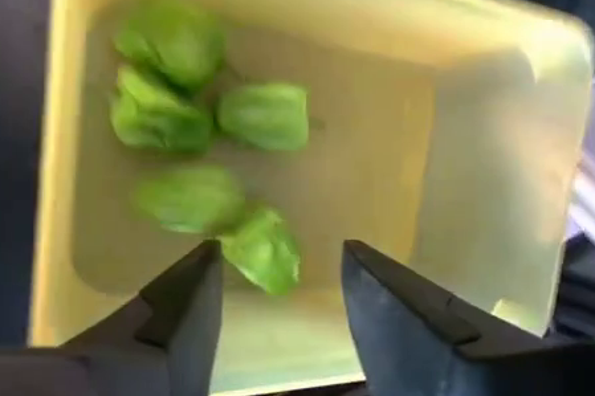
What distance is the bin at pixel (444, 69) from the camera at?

Roughly 0.196 m.

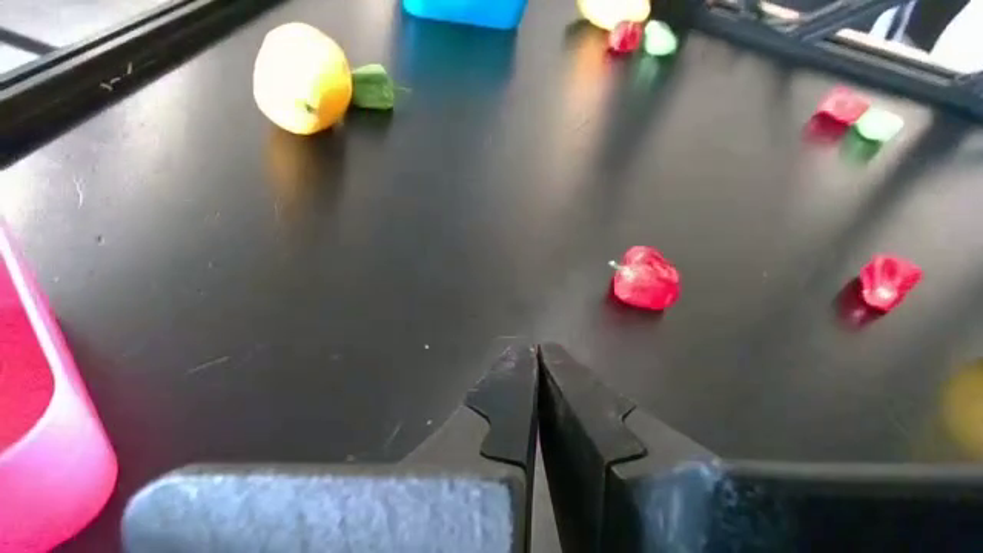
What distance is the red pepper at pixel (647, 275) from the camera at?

Roughly 0.252 m.

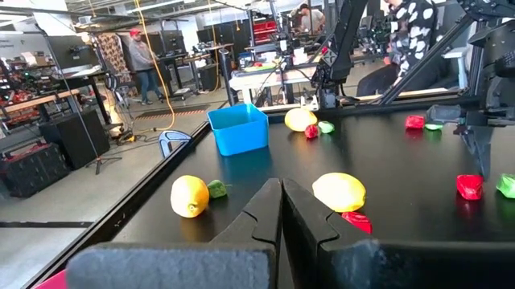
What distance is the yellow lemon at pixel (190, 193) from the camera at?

Roughly 0.363 m.

